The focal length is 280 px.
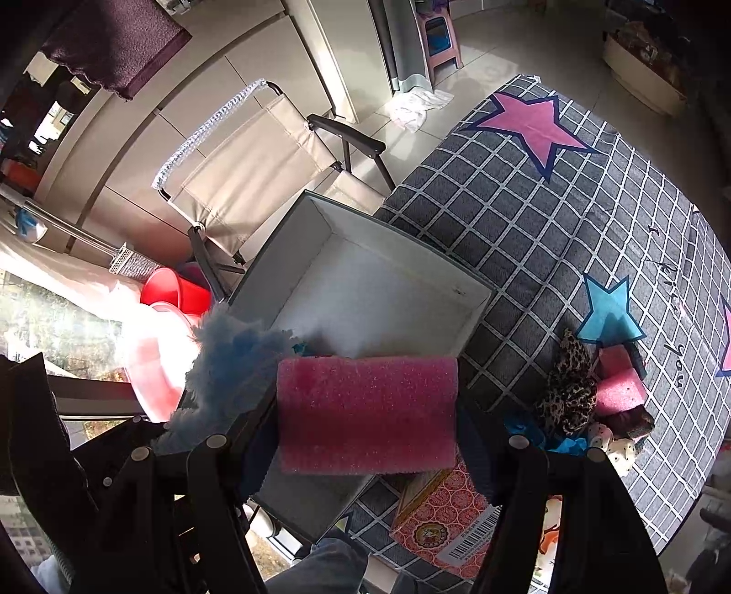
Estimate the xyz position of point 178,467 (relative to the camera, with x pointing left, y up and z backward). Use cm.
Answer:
(5.8, -4.8, -6.2)

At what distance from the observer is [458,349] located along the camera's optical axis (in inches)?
8.60

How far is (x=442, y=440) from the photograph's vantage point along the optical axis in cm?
9.6

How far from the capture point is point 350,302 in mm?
325

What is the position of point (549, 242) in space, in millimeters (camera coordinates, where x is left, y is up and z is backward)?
(-226, 87, -293)

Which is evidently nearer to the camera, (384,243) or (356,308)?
(384,243)

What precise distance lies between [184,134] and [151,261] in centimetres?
46.7

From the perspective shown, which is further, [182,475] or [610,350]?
[610,350]

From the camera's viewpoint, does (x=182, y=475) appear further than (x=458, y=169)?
No

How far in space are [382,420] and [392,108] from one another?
4.626 feet

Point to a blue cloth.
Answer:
(530,432)

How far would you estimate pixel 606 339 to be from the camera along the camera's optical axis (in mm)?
255

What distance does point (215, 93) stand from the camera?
628 millimetres

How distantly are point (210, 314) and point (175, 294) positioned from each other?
2.908 ft

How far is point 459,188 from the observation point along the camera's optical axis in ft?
1.07

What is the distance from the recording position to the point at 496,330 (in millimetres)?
291

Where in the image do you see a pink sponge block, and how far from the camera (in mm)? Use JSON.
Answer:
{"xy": [368, 414], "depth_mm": 97}

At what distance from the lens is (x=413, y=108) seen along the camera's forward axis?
104.5cm

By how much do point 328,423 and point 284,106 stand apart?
29.61 inches
